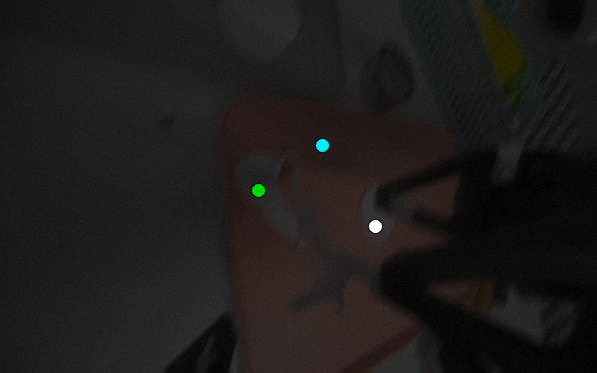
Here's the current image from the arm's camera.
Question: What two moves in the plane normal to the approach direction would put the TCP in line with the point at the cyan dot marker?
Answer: right by 1.5 centimeters; up by 2.5 centimeters

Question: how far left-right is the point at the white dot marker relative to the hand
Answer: right by 8.4 centimeters

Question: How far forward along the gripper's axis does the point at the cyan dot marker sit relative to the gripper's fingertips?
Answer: 18.7 centimeters

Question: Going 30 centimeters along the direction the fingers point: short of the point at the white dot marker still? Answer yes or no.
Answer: no

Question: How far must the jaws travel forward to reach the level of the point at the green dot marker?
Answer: 12.1 centimeters

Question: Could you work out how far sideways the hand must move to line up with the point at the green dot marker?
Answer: left by 5.0 centimeters

